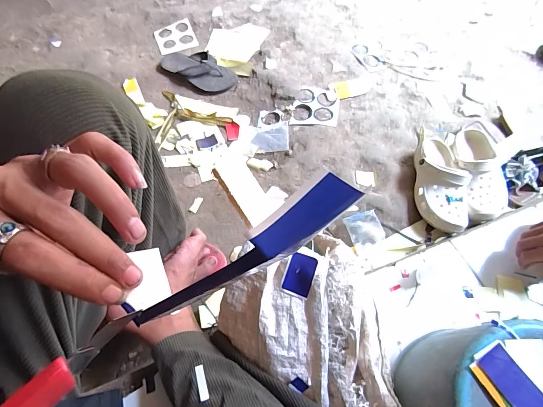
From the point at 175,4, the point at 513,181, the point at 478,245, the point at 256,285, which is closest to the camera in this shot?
the point at 256,285

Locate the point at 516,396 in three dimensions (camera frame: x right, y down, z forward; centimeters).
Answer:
(25.6, 20.2, 33.3)

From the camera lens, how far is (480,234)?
24.61 inches

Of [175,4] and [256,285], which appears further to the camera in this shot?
[175,4]

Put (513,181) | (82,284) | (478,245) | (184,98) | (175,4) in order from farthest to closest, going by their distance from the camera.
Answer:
(175,4) > (184,98) > (513,181) > (478,245) > (82,284)

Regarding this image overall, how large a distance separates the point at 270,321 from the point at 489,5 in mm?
1327

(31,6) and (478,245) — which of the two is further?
(31,6)

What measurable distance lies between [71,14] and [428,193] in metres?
1.369

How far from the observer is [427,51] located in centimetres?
102.7

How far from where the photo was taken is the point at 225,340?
0.471 meters

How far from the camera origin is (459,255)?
0.586 metres

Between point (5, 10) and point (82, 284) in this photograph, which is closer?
point (82, 284)

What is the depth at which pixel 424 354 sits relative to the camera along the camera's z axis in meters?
0.448

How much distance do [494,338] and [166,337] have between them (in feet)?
1.395

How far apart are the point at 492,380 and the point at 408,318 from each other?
0.193 meters

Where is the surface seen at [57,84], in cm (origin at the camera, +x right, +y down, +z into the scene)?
(-17.7, -9.8, 26.3)

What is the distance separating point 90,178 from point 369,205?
65.7 cm

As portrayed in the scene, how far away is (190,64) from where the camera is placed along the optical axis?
1.019 meters

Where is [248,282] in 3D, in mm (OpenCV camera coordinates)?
(-33, 113, 455)

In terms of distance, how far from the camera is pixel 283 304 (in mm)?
436

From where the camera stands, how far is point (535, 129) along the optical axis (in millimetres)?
848

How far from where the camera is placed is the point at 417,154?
77.0cm

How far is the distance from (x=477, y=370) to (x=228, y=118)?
32.37 inches
